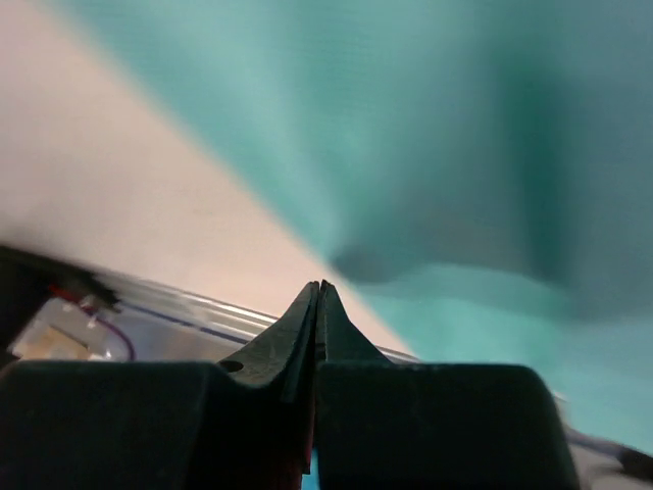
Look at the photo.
Give me the range from the camera to the spot at pixel (532, 306). (in m) Reply in plain English.
The depth of the spot at pixel (532, 306) is 0.15 m.

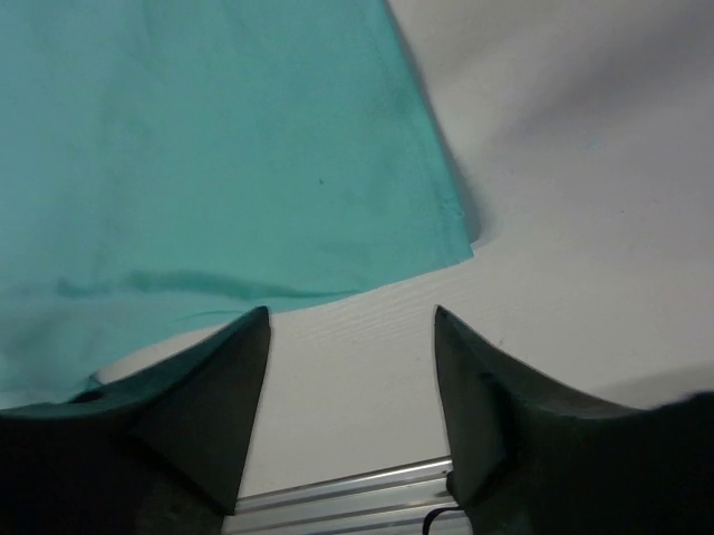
Give me the range from the camera to the spot at pixel (592, 187). (in m) Reply in plain English.
The depth of the spot at pixel (592, 187) is 0.21 m.

